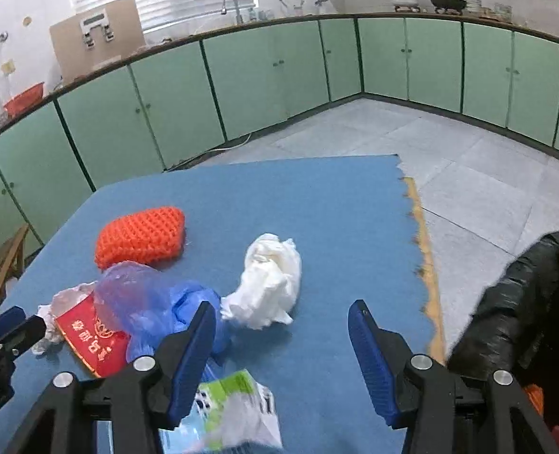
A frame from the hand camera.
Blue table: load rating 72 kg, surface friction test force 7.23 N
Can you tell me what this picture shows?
Black gripper fingers reach over a blue table scattered with crumpled items and packaging, with pale green cabinets in the background.

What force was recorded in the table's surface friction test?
7.23 N

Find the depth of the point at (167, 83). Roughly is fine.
1.4 m

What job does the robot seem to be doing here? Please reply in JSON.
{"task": "picking up or sorting crumpled trash and packaging from a table"}

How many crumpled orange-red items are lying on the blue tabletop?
Just one

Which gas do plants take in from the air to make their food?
Carbon dioxide

